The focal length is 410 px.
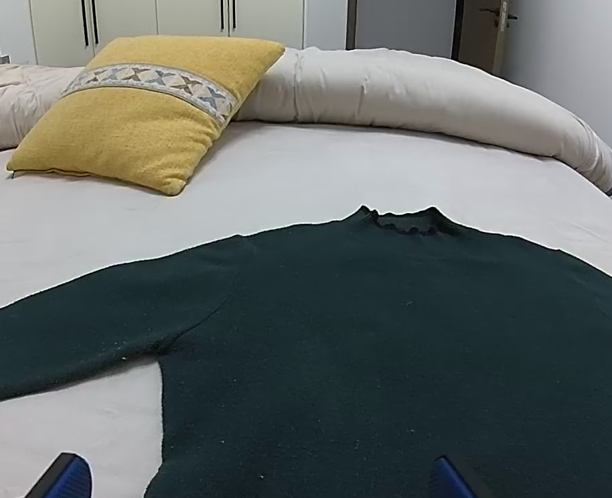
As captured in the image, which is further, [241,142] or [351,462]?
[241,142]

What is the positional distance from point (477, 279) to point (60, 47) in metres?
2.660

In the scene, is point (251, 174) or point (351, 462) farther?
point (251, 174)

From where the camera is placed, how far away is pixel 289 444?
23.0 cm

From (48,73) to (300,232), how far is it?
98.4 centimetres

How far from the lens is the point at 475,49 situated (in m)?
2.222

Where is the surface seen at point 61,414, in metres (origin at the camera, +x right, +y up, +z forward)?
(-0.178, -0.115, 0.243)

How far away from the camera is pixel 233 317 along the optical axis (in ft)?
1.095

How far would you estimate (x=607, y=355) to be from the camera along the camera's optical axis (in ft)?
1.032

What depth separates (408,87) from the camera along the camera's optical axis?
81.6 cm

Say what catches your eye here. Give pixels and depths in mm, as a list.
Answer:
- rolled duvet (424, 92): 818 mm
- dark green long-sleeved sweater (357, 354): 304 mm
- bed sheet (43, 245): 442 mm
- yellow cushion (151, 106): 605 mm

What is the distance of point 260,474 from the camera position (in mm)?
210

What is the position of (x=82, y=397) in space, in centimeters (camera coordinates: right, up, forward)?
(-16.7, -10.6, 25.8)

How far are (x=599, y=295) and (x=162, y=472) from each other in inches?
18.95

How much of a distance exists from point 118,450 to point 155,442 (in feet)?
0.086

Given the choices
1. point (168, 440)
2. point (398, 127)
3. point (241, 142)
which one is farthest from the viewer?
point (398, 127)

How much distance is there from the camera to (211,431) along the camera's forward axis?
0.237 m

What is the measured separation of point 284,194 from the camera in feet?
1.835
